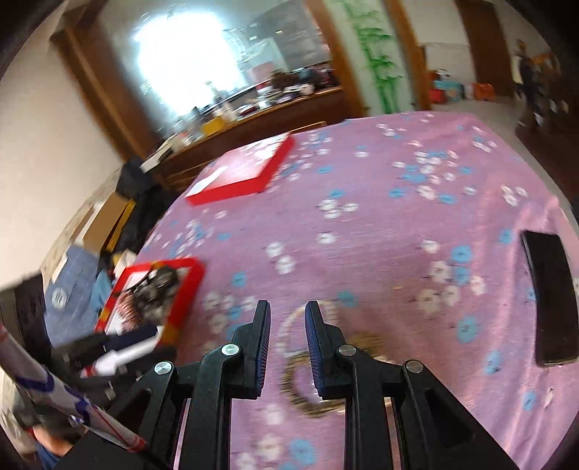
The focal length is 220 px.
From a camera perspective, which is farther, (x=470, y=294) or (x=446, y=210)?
(x=446, y=210)

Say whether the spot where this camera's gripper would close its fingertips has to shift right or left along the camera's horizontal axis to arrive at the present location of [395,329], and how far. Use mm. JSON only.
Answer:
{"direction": "right", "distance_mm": 98}

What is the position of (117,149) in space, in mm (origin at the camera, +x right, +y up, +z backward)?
(-1184, 703, -1103)

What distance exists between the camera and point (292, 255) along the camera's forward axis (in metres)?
0.287

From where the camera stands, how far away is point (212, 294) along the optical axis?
0.297 meters

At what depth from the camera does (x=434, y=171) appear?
0.282 metres

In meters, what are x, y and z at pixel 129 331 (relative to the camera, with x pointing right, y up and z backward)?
(-0.148, -0.078, -0.162)

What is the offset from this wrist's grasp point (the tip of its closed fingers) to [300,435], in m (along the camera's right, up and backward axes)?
(0.012, -0.122, -0.010)

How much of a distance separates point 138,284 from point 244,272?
0.731ft

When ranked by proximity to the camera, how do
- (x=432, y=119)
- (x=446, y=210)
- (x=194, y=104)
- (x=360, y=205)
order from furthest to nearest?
(x=194, y=104) → (x=432, y=119) → (x=360, y=205) → (x=446, y=210)

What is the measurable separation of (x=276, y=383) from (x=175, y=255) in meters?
0.338

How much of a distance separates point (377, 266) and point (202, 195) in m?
0.435

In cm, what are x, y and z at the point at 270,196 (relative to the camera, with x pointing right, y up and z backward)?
(-2.8, 10.0, -41.1)

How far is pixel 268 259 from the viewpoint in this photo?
300 mm

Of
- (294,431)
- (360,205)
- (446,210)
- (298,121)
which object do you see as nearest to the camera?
(294,431)

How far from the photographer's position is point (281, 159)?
0.499 m

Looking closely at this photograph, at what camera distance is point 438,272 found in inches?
7.37

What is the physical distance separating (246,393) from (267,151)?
51.7 cm

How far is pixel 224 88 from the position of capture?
2.684 feet

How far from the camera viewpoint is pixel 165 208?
1.218 meters

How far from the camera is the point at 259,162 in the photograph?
0.463m

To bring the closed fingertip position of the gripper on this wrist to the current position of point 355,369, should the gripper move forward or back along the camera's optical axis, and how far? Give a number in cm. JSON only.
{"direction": "back", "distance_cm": 6.3}

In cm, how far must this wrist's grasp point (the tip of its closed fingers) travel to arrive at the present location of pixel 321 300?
10.5

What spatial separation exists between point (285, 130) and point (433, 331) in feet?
2.561

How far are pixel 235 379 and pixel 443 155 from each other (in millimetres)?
434

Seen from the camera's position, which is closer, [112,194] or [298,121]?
[298,121]

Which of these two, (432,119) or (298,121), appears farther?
(298,121)
